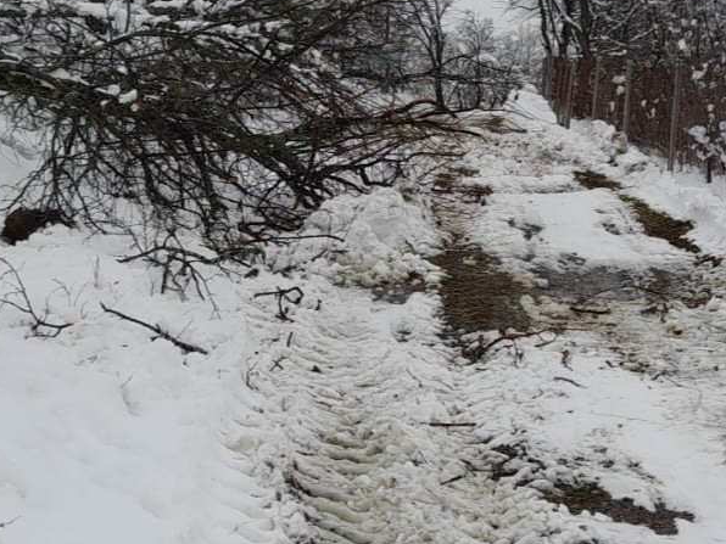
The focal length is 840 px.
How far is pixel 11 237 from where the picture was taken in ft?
23.4

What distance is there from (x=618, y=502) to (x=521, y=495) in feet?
1.53

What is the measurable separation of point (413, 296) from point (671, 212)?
5692 millimetres

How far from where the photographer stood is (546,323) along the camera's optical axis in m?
7.14

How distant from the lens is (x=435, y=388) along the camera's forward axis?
5734 millimetres

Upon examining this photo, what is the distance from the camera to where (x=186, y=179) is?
24.8ft

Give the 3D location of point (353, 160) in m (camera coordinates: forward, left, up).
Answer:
(8.71, 0.10, 1.17)

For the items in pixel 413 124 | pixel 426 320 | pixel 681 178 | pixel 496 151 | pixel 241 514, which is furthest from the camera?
pixel 496 151

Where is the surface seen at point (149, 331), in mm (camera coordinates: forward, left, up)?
(5557, 1429, -395)

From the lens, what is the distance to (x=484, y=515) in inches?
167

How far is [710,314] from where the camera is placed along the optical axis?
24.5ft

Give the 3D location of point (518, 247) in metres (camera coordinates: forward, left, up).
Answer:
(9.64, -1.72, 0.29)

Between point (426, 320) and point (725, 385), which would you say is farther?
point (426, 320)

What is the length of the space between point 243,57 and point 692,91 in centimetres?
1175

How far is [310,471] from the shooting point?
4.57 meters

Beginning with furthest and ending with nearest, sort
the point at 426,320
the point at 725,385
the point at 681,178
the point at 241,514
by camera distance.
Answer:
the point at 681,178, the point at 426,320, the point at 725,385, the point at 241,514

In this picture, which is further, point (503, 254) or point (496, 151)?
point (496, 151)

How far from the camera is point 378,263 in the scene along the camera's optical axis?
28.0 feet

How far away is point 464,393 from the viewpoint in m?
5.71

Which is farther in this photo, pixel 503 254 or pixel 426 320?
pixel 503 254

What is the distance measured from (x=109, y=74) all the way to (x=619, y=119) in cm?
1728

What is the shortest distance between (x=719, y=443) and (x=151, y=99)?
16.2 feet

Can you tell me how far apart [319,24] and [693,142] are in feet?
34.0
